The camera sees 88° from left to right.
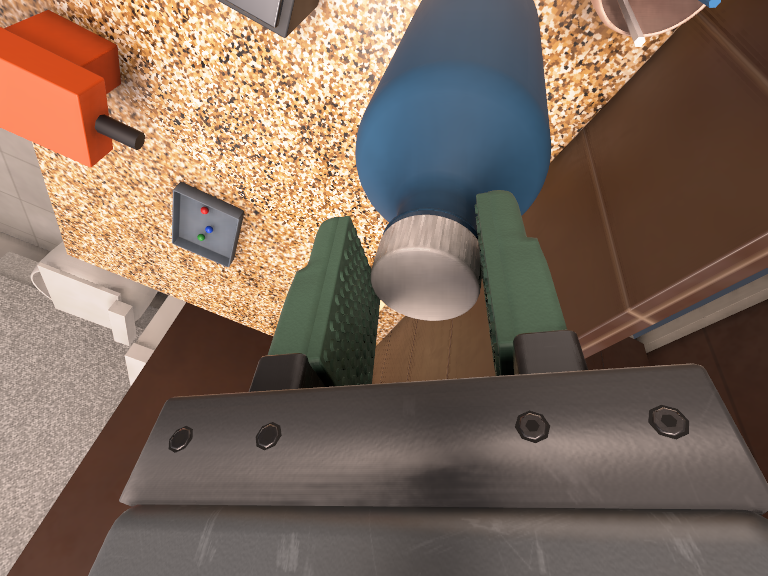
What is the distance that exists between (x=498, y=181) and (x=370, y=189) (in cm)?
5.5

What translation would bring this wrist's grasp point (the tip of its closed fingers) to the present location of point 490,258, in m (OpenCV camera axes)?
(0.013, 0.005, -0.036)

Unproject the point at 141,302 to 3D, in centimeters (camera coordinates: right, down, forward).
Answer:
(-111.7, 6.7, 183.2)

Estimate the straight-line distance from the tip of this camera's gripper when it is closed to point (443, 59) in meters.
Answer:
0.074

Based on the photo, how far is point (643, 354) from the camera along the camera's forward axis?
1.773m

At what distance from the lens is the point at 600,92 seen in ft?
1.289

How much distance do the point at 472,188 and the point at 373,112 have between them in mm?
51

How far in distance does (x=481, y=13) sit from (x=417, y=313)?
140mm

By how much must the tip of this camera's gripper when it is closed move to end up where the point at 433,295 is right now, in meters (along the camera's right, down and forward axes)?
(0.004, 0.015, 0.001)

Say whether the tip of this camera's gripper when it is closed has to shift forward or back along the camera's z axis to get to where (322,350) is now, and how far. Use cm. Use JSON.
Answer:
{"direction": "back", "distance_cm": 4.2}

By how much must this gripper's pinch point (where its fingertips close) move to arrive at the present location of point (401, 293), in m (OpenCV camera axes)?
(-0.007, 0.014, 0.003)

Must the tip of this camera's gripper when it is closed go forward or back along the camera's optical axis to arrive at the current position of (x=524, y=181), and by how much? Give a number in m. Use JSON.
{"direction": "forward", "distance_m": 0.024}

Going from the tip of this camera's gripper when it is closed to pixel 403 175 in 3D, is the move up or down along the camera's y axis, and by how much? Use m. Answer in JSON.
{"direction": "up", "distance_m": 0.030}

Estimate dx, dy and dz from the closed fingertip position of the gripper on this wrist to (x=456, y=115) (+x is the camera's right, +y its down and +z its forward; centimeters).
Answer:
(1.3, -4.8, 1.0)

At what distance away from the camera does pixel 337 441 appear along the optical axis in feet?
0.212

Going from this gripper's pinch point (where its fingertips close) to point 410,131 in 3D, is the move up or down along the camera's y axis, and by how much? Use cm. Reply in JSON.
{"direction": "up", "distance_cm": 4.5}

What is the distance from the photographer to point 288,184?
0.556 meters

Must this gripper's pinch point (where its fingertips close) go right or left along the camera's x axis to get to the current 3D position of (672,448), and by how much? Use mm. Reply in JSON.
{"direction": "right", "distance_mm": 26}

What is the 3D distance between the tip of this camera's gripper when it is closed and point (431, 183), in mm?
27

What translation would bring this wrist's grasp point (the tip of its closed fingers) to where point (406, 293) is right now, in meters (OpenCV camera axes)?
(-0.005, 0.014, 0.003)
